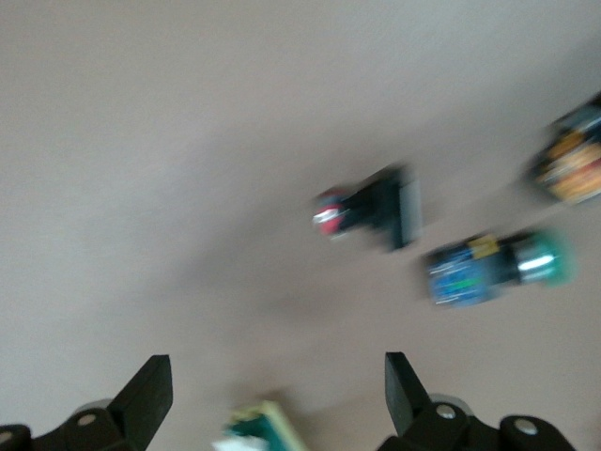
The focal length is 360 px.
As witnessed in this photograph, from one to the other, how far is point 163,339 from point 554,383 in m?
0.331

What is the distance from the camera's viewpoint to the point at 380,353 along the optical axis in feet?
0.988

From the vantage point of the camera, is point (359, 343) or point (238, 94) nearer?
point (238, 94)

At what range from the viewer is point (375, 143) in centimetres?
24.3

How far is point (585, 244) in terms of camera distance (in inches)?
9.76

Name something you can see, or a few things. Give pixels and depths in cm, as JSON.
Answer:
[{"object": "load switch", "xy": [264, 427], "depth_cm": 31.6}]

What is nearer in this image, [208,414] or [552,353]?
[552,353]

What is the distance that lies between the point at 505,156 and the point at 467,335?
14.1cm

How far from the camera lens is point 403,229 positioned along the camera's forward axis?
0.749 feet

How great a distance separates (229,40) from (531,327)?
29.9cm

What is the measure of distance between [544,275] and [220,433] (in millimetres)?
321

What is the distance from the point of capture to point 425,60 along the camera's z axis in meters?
0.222

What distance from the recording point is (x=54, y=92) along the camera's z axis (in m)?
0.260

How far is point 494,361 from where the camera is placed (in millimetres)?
290

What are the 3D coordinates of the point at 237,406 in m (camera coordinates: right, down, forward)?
(-0.062, 0.170, 0.343)

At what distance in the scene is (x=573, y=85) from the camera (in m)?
0.216

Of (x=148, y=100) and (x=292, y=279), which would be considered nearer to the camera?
(x=148, y=100)

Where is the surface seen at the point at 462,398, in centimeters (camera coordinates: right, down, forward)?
(13.6, 14.6, 30.7)
